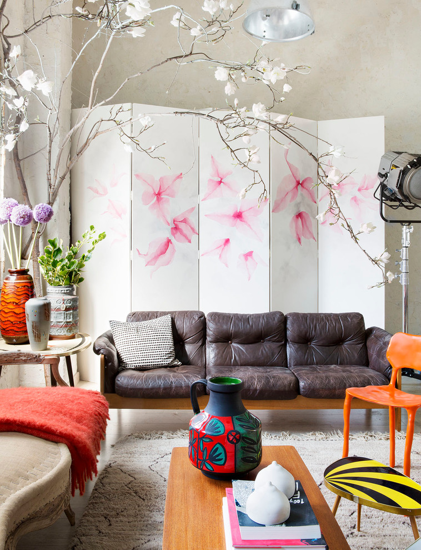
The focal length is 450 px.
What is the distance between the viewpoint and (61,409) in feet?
6.40

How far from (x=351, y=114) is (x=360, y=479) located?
420 centimetres

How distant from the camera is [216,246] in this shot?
4.14 m

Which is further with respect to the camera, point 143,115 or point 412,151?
point 412,151

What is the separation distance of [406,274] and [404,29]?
110 inches

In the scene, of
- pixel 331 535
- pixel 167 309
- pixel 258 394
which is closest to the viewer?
pixel 331 535

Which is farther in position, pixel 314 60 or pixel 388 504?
pixel 314 60

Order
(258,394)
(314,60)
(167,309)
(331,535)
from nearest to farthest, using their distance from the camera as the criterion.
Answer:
(331,535) → (258,394) → (167,309) → (314,60)

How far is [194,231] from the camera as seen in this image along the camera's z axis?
13.6ft

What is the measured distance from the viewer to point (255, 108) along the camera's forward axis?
102 inches

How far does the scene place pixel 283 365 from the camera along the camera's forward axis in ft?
11.2

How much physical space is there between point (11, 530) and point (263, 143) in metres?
3.63

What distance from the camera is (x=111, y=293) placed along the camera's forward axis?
13.4ft

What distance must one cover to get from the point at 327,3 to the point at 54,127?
131 inches

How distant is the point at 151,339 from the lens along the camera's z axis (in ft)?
10.7

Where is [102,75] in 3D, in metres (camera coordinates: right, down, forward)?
(-1.12, -2.07, 4.69)

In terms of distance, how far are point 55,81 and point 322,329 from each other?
3032 millimetres

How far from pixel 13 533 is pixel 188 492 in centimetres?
52

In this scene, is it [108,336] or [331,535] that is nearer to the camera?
[331,535]

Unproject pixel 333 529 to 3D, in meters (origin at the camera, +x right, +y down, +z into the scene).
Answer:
(0.34, 0.70, 1.25)

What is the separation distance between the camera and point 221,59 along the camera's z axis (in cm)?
480

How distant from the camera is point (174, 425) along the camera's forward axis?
312cm

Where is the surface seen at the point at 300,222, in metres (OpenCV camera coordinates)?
(0.85, -0.50, 4.29)
